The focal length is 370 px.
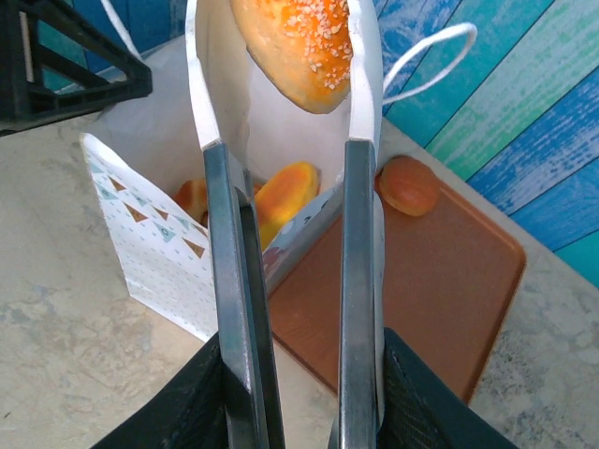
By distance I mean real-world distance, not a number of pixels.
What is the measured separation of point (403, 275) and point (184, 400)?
18.81 inches

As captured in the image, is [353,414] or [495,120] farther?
[495,120]

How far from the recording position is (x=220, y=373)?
0.076 meters

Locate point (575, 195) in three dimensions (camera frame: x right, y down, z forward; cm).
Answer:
(42.3, -4.1, 55.7)

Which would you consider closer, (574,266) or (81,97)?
(81,97)

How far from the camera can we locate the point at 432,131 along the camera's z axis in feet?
2.093

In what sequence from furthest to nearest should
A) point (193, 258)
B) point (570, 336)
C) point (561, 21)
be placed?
point (570, 336) > point (561, 21) > point (193, 258)

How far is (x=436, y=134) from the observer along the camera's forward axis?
637 millimetres

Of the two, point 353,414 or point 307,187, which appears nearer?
point 353,414

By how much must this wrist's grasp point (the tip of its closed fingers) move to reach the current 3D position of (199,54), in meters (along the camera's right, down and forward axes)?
(-0.030, -0.080, 0.008)

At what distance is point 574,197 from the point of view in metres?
0.559

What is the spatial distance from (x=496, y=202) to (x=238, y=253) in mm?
665

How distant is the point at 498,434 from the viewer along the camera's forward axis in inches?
2.04

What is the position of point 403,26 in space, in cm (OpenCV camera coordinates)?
(16.1, -30.3, 56.4)

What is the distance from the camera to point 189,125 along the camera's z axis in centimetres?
31.3

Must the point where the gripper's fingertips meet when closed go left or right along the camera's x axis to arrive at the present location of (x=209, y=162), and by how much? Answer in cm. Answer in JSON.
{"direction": "left", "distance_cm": 2.4}

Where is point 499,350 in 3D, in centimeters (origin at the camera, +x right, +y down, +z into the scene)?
(27.4, 17.5, 49.8)

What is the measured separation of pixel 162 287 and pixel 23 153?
0.291 meters

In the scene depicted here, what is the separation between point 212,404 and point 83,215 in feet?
1.429

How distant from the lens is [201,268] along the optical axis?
0.230 metres

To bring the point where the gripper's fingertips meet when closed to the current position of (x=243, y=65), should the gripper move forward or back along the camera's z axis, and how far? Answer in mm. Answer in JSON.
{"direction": "forward", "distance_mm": 32}

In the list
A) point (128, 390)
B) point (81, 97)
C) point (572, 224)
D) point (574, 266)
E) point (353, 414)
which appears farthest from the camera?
point (574, 266)

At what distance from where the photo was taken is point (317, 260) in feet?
1.583

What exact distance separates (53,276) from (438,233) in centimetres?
50.8

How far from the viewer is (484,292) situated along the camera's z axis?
0.530 m

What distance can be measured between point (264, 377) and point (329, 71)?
0.097 meters

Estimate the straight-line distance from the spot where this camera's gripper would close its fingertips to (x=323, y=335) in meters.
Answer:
0.359
